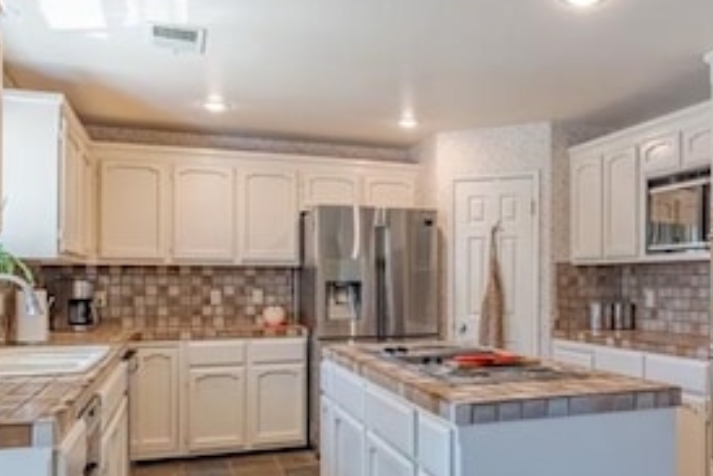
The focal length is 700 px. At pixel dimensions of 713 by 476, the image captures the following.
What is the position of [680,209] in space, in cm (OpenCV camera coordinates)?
(178, -15, 365)

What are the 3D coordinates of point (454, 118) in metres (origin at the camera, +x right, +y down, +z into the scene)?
(0.68, -0.78, 4.73)

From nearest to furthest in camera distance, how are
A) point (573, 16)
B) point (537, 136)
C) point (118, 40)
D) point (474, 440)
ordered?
point (474, 440) < point (573, 16) < point (118, 40) < point (537, 136)

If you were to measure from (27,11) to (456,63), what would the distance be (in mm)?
1857

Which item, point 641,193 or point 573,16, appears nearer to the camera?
point 573,16

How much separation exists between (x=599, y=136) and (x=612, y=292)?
1088 millimetres

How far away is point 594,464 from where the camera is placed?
6.31 ft

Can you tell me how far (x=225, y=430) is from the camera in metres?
4.76

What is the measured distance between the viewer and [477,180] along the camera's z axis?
499 centimetres

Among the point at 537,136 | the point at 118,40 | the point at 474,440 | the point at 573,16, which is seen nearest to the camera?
the point at 474,440

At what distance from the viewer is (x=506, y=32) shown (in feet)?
10.3

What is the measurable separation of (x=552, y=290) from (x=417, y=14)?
229 cm

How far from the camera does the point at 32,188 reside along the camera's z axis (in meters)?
3.71

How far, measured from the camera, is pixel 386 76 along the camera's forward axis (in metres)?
3.86

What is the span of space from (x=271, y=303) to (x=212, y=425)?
1.11 m

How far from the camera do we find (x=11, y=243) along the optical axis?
3665 millimetres

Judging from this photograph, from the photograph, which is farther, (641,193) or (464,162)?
(464,162)

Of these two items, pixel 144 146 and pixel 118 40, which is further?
pixel 144 146

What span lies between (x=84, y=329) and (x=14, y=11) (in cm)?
226

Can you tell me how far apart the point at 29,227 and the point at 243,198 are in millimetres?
1700

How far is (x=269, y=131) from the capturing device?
5.31 metres

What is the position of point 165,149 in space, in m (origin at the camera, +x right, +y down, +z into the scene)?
(-1.23, -0.57, 5.08)

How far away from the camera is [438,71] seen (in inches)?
147
